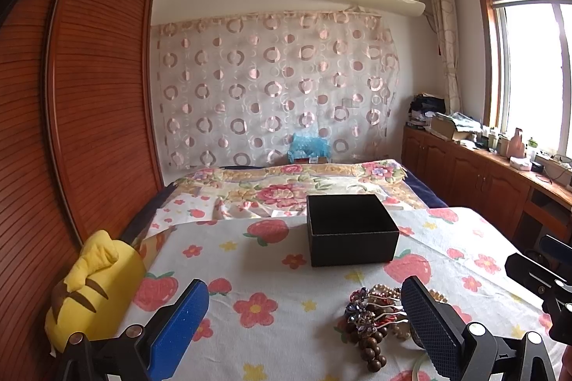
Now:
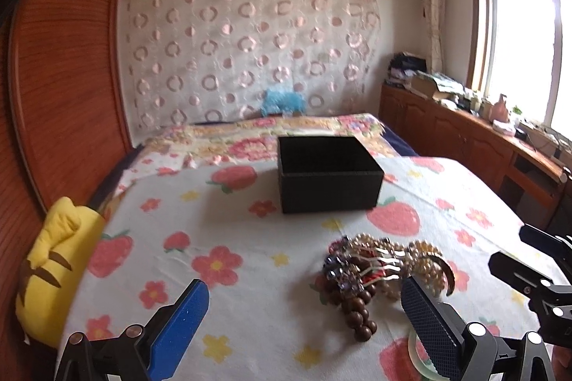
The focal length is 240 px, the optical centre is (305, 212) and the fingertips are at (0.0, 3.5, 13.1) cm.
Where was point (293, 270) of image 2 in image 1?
[319, 314]
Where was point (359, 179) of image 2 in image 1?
[377, 237]
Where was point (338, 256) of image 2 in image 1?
[357, 304]
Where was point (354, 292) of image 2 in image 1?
[369, 332]
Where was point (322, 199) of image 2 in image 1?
[345, 255]
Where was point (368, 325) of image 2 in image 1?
[379, 359]
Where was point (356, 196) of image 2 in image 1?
[375, 252]
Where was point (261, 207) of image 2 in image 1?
[293, 260]
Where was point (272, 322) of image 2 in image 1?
[301, 355]
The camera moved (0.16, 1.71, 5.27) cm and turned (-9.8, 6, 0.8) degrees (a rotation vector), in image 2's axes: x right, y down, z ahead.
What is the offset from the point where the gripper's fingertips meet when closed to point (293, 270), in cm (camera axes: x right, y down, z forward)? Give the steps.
Match in image 1: (319, 314)
Lens distortion: small
Corrected for the turn = (319, 314) rotated by (9.8, -6, -0.8) degrees = (295, 268)
Shift in x = 295 - 293 = 2 px, too small to triangulate
Estimated depth: about 23.5 cm
Right of the camera = (x - centre x) * depth / focal length = (293 - 305) * 23.5 / 240 = -1.2 cm
Down from the camera = (y - centre y) * depth / focal length = (270 - 212) * 23.5 / 240 = 5.7 cm
From the fingertips = (right, down, depth) - fingertips = (-1.2, 5.7, 23.5) - (0.0, 3.5, 13.1) = (-1.2, 2.2, 10.4) cm
Between the fingers? no
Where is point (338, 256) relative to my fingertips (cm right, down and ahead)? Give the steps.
Match in image 1: (357, 304)
Lens distortion: small
Corrected for the turn = (357, 304) rotated by (9.8, -6, -0.8) degrees = (330, 258)
Shift in x = 330 - 338 = -8 px, too small to triangulate
Estimated depth: about 22.1 cm
Right of the camera: about 3.1 cm
Down from the camera: about 4.2 cm
From the fingertips = (right, down, depth) - fingertips = (3.1, 4.2, 22.1) - (0.0, 3.5, 13.1) = (3.1, 0.7, 9.0) cm
Between the fingers? no
